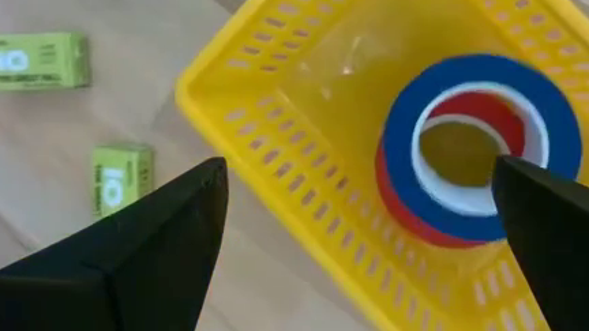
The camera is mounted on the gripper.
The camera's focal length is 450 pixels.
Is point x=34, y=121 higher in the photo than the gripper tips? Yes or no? yes
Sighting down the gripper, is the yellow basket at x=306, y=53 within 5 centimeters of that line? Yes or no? yes
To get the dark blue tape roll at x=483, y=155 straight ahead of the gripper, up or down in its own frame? down
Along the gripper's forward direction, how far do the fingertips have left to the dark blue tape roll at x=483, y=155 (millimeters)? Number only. 76
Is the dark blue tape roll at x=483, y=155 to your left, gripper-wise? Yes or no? no
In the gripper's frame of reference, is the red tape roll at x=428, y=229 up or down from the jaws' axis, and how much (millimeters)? down by 43
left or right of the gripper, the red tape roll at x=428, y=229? right
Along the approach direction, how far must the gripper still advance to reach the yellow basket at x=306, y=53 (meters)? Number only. 0.101
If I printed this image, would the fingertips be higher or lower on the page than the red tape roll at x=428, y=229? higher
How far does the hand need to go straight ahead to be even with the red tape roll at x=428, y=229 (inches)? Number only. 1.5
